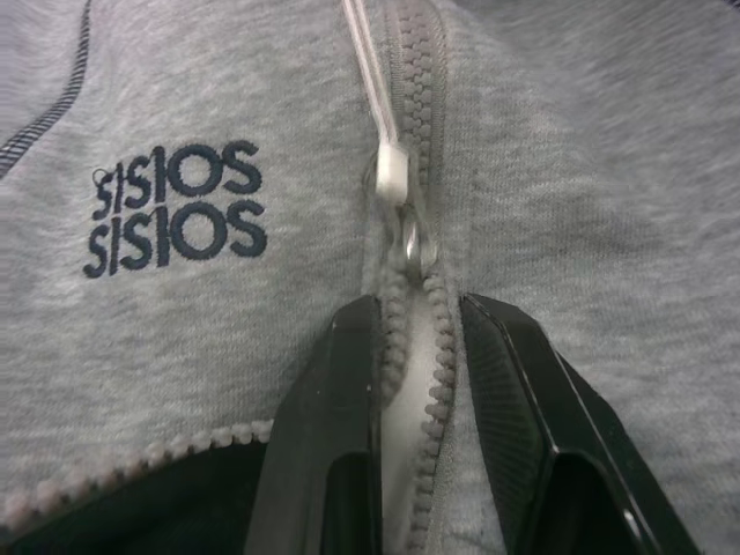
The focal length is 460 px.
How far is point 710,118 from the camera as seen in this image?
0.107 m

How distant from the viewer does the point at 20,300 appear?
0.090 m

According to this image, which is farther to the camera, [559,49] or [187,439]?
[559,49]

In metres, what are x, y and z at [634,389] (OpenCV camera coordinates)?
(0.051, 0.021, 0.088)

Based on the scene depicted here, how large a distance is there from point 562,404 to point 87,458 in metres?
0.078

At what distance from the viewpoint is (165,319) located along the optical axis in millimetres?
87

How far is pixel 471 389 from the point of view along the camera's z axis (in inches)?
3.63

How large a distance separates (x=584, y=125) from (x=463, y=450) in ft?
0.274

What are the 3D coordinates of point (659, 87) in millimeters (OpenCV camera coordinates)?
(74, -49, 115)

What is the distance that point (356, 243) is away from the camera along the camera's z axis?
0.099 meters

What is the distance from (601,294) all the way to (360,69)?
73mm

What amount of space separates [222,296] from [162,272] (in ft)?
0.045

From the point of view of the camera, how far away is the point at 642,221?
101 mm

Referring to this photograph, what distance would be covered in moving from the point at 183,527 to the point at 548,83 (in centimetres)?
12.6

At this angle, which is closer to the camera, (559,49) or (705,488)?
(705,488)

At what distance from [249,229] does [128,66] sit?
0.060m

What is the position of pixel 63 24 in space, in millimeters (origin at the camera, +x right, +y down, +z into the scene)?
(-87, -73, 128)

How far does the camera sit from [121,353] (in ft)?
0.284

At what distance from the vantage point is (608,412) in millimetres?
65

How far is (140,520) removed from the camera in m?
0.073
